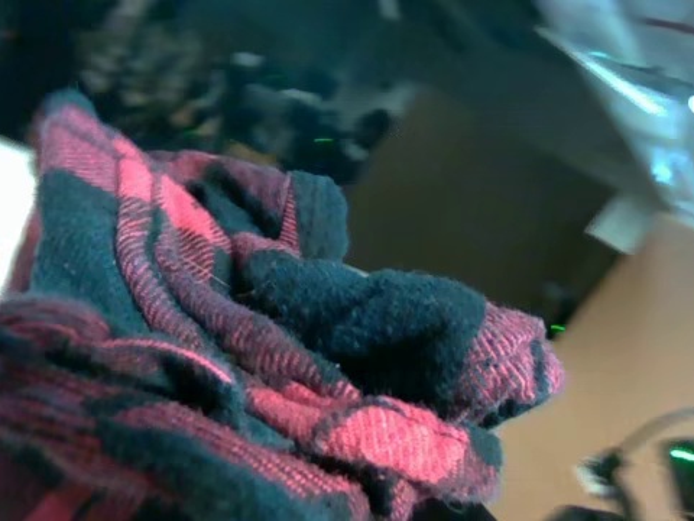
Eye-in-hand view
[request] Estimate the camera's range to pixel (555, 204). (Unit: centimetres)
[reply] I'd say 104.2 centimetres.
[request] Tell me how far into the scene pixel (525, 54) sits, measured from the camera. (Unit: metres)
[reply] The depth is 2.627 metres.
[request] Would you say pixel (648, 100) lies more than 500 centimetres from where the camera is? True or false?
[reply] false
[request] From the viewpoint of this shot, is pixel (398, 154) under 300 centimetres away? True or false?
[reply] true
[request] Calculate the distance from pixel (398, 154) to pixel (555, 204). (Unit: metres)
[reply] They're about 0.504 metres apart.
